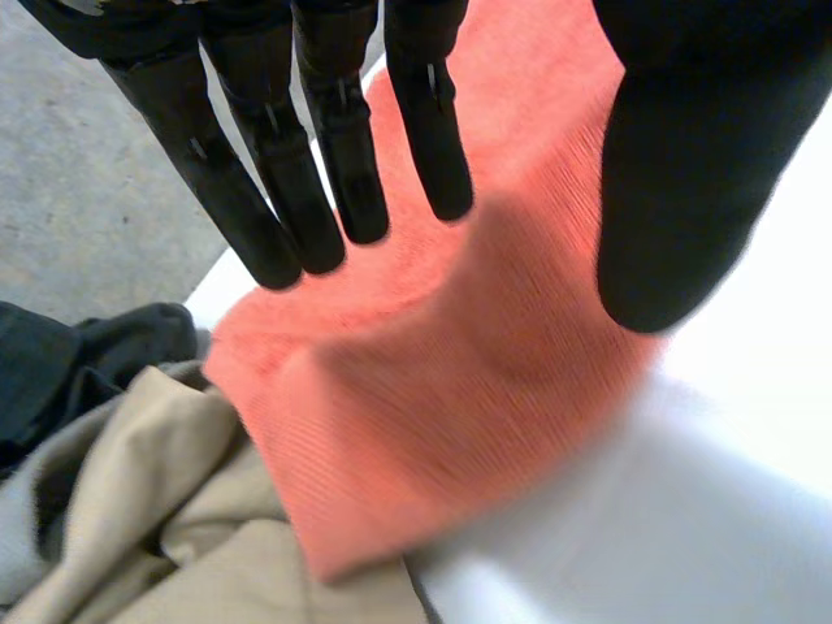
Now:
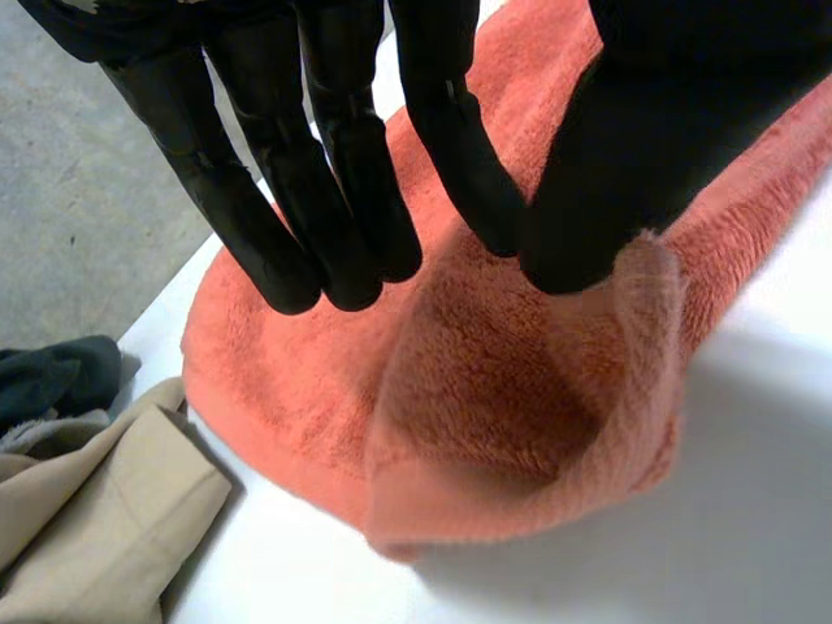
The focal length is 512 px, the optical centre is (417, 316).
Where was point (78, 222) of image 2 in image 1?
[131, 202]
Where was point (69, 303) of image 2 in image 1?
[124, 284]
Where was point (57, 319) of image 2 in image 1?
[113, 300]
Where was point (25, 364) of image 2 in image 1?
[136, 320]
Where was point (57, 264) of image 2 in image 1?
[112, 245]
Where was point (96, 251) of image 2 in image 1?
[148, 231]
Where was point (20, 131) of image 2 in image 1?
[75, 113]
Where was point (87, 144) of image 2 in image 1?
[138, 124]
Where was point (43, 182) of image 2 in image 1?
[98, 163]
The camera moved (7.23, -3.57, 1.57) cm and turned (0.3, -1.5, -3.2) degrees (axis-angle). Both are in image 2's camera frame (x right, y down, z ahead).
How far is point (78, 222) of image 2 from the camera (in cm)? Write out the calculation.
Match in image 1: (131, 202)
Lens distortion: small
With the camera's turn undone = (131, 202) rotated by (-0.3, 1.5, 3.2) degrees = (155, 191)
Disparity in x = 155 - 78 = 77 px
Pixels from centre = 155 - 417 = -262 px
Depth = (focal length · move right - pixels from centre · move ahead) / disparity = (512 · 7.23 - (-262) · 1.57) / 77 = (3701.76 - (-411.34)) / 77 = 4113.1 / 77 = 53.4 cm
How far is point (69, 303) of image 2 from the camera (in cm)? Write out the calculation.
Match in image 1: (124, 284)
Lens distortion: small
With the camera's turn undone = (124, 284) rotated by (-0.3, 1.5, 3.2) degrees = (144, 271)
Disparity in x = 144 - 69 = 75 px
Pixels from centre = 144 - 417 = -273 px
Depth = (focal length · move right - pixels from centre · move ahead) / disparity = (512 · 7.23 - (-273) · 1.57) / 75 = (3701.76 - (-428.61)) / 75 = 4130.37 / 75 = 55.1 cm
